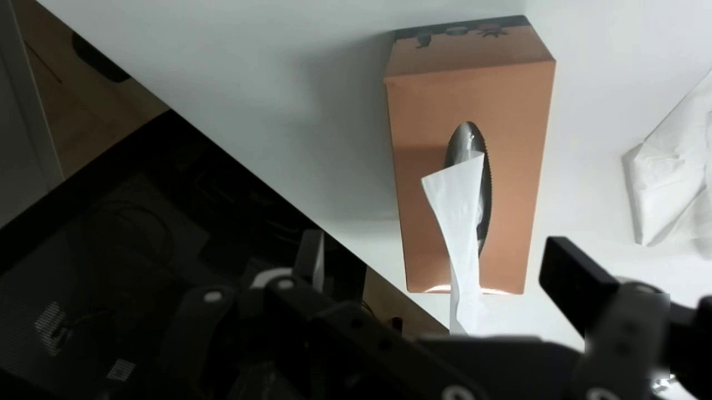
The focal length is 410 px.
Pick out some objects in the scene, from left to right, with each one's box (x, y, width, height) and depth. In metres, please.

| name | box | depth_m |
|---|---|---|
| brown tissue box | [384, 16, 171, 278] | 0.277 |
| white tissue | [422, 152, 62, 182] | 0.274 |
| white tissue | [624, 72, 88, 185] | 0.424 |

